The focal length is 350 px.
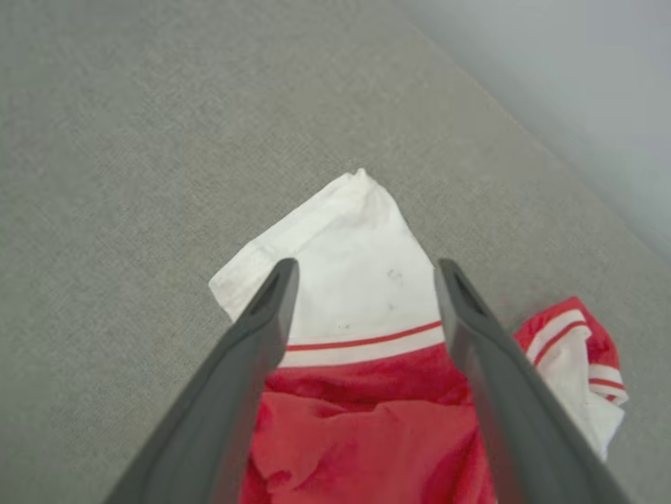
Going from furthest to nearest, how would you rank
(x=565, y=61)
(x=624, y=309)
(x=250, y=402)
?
(x=565, y=61)
(x=624, y=309)
(x=250, y=402)

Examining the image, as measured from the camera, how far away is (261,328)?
83mm

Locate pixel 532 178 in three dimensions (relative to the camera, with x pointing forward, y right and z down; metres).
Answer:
(0.272, 0.165, -0.062)

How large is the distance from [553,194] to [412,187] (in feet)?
0.414

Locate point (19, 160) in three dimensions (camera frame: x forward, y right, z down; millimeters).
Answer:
(241, -219, -63)

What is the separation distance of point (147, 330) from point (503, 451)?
0.756 feet

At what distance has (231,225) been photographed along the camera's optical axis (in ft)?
0.792

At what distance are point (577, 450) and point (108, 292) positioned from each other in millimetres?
262

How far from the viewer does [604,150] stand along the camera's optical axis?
371 mm

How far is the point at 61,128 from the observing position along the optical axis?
0.806ft

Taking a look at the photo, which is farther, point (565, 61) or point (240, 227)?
point (565, 61)

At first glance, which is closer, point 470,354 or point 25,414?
point 470,354

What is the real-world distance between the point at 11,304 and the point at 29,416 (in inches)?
2.92

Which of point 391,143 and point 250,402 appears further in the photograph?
point 391,143

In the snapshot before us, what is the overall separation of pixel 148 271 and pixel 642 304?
386mm

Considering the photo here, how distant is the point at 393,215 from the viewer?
249 millimetres

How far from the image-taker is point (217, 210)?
0.242m

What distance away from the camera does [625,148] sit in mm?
349

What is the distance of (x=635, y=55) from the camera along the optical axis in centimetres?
27.8

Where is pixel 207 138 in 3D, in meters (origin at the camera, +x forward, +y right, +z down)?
(0.250, -0.092, -0.082)

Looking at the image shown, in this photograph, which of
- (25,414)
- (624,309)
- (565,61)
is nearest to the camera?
(25,414)

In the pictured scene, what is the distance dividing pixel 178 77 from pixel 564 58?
0.371 meters

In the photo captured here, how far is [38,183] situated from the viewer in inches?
9.44
